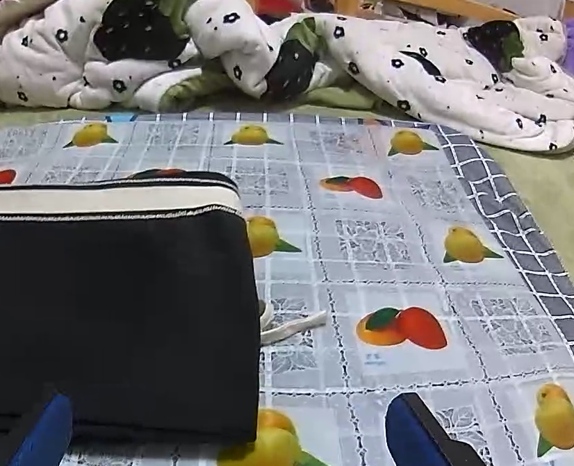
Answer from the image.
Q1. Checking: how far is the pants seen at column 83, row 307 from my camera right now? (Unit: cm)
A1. 28.5 centimeters

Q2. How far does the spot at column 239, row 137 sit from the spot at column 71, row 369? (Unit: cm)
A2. 45.6 centimeters

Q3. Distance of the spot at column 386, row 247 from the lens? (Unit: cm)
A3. 45.4 centimeters

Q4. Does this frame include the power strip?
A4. nope

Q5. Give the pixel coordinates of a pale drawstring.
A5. column 294, row 328

